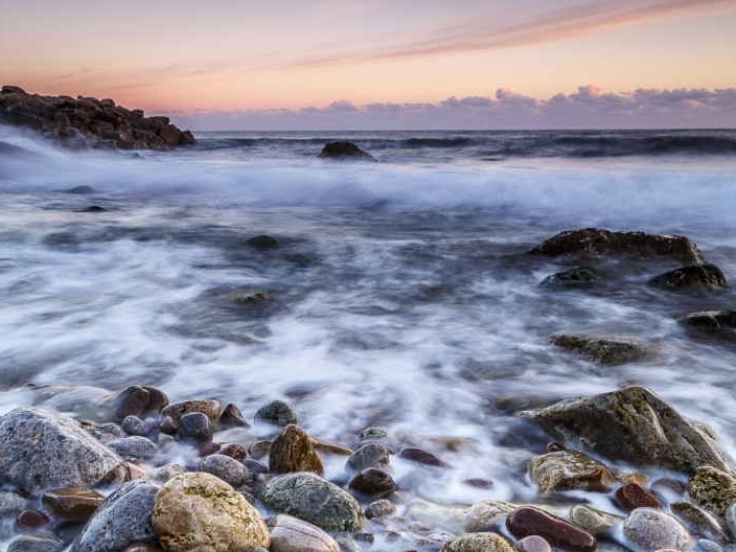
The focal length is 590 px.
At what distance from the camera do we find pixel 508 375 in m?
3.90

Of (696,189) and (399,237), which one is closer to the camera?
(399,237)

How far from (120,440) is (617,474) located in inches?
83.7

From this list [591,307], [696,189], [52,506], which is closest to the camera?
[52,506]

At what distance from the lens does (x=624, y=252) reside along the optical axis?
23.0 feet

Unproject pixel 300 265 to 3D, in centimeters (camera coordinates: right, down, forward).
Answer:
(-82, -14, 710)

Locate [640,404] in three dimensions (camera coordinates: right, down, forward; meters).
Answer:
(1.26, 0.59, 2.80)

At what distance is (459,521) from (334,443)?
0.77 meters

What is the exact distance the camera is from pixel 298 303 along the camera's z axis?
545cm

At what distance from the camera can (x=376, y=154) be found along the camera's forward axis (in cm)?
3027

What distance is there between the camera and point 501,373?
3.93 metres

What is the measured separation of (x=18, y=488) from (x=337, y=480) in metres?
1.18

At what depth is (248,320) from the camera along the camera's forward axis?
487 cm

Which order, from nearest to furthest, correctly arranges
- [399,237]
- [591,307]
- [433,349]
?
1. [433,349]
2. [591,307]
3. [399,237]

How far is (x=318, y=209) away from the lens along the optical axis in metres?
12.6

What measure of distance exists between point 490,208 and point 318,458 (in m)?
10.4

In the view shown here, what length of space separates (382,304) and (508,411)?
2.32 m

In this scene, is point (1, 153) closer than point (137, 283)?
No

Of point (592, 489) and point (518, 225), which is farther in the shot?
point (518, 225)

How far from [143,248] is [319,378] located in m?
4.82

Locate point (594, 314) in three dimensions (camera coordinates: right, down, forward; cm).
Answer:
(195, 33, 518)

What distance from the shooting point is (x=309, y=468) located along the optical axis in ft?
8.01

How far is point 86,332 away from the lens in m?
4.44
